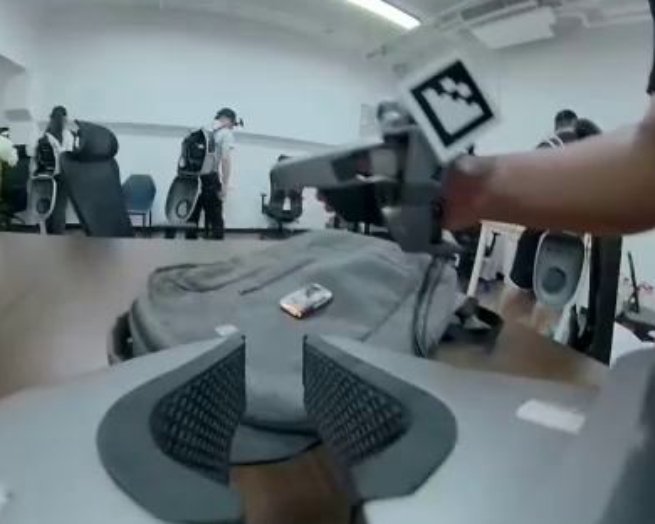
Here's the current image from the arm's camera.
Input: Of the spot at (289, 319) and the spot at (267, 59), is the latter farther from the camera?
A: No
B: Yes
Output: B
Input: Hey, which is nearer the camera, the spot at (390, 71) or the spot at (288, 9)?
A: the spot at (390, 71)
B: the spot at (288, 9)
Output: B
Input: The spot at (288, 9) to the spot at (413, 14), how far?
A: 0.93m
B: 0.55m
C: 1.58m
D: 0.32m
Output: C
Input: Is the spot at (459, 301) more distant from the camera than 0.7m?
A: No
B: Yes
Output: A
Input: What depth would a depth sensor at the camera report for the spot at (413, 14)?
A: 4.47m
B: 2.24m
Output: B
Input: Checking: how far is the spot at (321, 111) from my camera right now?
A: 3.23m
B: 4.75m
Output: A
